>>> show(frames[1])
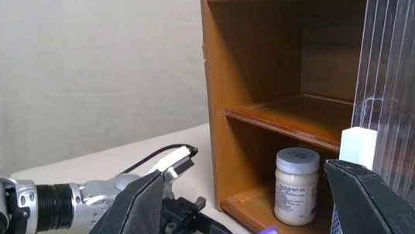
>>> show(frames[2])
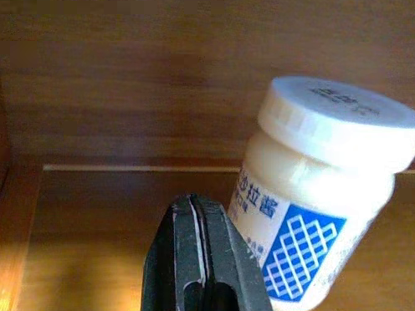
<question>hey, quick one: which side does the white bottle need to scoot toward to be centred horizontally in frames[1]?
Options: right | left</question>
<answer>left</answer>
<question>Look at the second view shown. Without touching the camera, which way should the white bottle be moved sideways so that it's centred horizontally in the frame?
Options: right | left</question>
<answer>left</answer>
